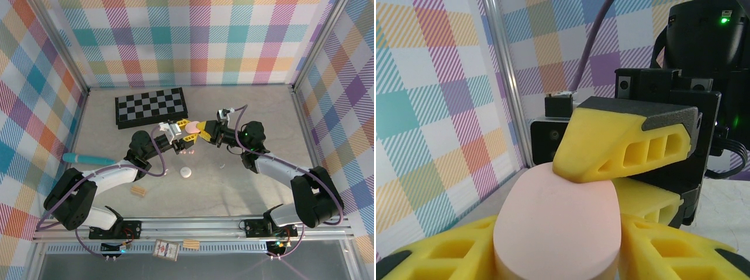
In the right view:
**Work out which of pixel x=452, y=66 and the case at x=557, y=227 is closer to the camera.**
the case at x=557, y=227

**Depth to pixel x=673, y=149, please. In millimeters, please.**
~106 millimeters

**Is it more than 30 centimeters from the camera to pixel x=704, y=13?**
no

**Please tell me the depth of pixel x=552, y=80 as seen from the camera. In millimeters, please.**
~750 millimeters

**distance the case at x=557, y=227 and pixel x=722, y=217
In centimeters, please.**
~50.7 centimeters

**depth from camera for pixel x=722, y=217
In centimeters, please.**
~44.1 centimeters

